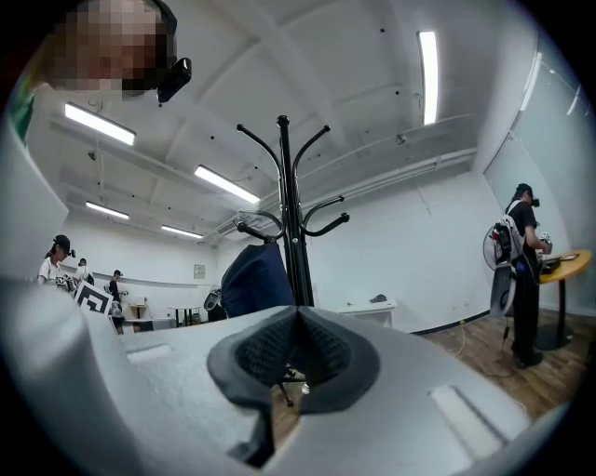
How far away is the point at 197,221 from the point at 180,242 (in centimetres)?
133.6

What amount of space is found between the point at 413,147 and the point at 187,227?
664.1 cm

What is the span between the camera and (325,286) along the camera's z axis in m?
2.847

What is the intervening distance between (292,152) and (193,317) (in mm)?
6314

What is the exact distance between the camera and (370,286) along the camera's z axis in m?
2.381

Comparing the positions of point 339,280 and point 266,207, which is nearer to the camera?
point 339,280

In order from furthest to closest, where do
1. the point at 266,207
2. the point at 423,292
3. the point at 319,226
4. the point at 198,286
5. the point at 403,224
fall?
the point at 198,286
the point at 266,207
the point at 319,226
the point at 403,224
the point at 423,292

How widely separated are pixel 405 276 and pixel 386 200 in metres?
1.542

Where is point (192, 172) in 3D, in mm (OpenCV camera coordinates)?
(-2431, -1468, 2578)

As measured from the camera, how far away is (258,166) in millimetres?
2894

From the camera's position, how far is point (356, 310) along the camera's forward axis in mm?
1969

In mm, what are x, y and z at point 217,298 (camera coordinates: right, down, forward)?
(-1994, 1526, 2986)

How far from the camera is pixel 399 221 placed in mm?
2359

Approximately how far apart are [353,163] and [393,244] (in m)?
1.931

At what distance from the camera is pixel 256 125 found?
2034 mm

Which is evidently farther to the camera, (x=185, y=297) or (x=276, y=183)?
(x=185, y=297)

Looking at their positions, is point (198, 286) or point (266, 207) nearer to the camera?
point (266, 207)

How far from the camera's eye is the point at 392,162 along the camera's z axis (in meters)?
2.411

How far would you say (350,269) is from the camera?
2.667m

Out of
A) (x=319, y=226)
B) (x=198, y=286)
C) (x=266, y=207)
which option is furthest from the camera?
(x=198, y=286)

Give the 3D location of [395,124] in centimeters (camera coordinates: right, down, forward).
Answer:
(199.1, -233.5, 208.6)

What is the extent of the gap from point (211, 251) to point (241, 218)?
2.995m

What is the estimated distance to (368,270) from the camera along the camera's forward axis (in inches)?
97.52
